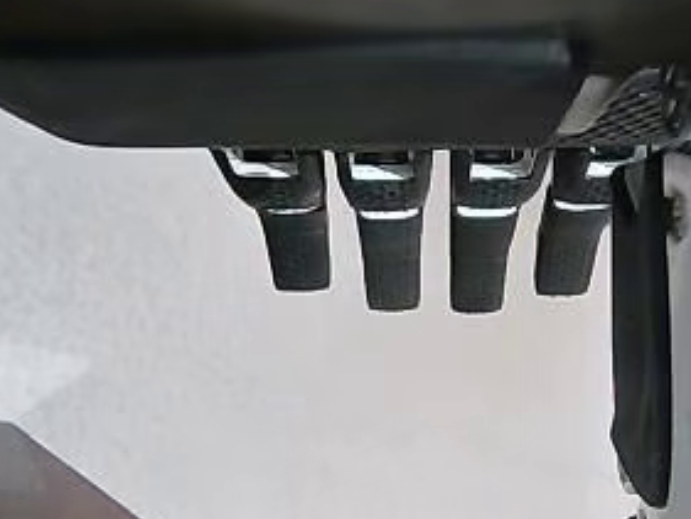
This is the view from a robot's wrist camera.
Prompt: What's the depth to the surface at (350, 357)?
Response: 890 mm.

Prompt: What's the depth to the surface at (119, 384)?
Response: 705 mm.

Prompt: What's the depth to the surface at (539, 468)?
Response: 1184 mm.

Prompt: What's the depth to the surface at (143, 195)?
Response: 713 mm.

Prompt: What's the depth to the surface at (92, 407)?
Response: 688 mm.

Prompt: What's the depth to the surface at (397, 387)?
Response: 950 mm.

